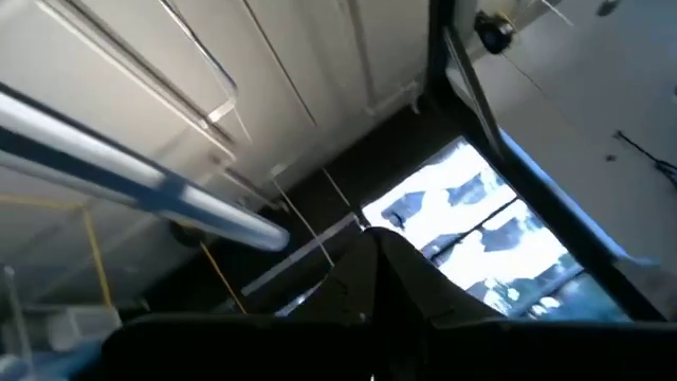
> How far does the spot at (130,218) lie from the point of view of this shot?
2637mm
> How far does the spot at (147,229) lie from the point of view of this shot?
2855mm
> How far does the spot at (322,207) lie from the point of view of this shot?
3687mm
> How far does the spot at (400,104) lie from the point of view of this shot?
3731mm
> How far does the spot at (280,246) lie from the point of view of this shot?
2497mm
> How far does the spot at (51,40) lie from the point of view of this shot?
1477mm
